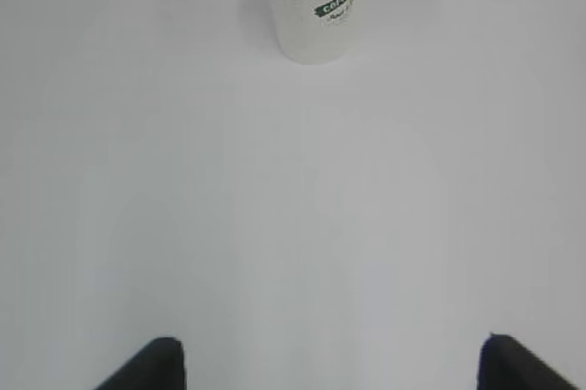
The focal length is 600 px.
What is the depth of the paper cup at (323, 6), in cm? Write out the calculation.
True size: about 6.4 cm
Opposite edges: (270, 6), (355, 6)
Size in the image = 355 - 270 = 85 px
Distance = focal length * true size / size in the image = 600 * 6.4 / 85 = 45.2 cm
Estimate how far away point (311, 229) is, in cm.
40.1
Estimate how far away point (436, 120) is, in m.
0.450
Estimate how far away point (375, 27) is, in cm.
50.7
